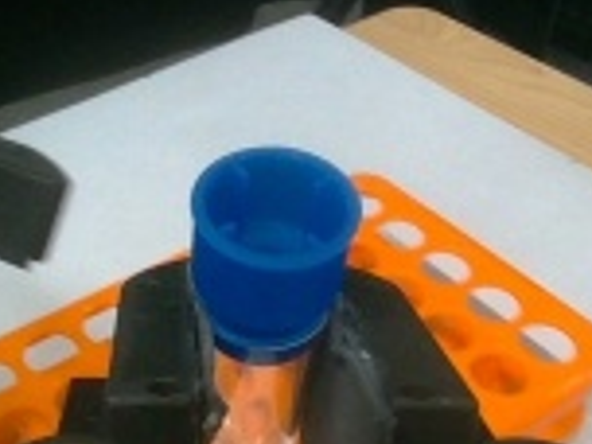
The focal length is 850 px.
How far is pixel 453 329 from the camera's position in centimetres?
29.0

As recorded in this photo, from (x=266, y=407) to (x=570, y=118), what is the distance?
465mm

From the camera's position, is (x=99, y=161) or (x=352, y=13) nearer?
(x=99, y=161)

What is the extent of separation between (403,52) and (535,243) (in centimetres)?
21.0

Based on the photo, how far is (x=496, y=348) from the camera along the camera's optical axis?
0.283m

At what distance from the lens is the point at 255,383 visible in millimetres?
82

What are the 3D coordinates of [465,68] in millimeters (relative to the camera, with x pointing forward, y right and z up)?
(556, 102, 94)

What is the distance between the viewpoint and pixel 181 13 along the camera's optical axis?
1.342 meters

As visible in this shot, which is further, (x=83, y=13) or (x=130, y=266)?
(x=83, y=13)

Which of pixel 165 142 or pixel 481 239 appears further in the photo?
pixel 165 142

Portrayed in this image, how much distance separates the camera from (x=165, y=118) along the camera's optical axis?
462 millimetres

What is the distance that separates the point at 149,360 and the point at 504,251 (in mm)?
333

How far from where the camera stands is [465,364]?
278mm

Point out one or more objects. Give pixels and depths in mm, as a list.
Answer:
- blue cap [274,243]: 76 mm

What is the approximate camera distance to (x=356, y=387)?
3.16 inches

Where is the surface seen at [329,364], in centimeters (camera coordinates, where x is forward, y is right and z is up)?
(8.6, 0.3, -1.4)

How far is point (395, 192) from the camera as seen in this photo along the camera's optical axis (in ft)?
1.126

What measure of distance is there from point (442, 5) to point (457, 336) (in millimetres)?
1352
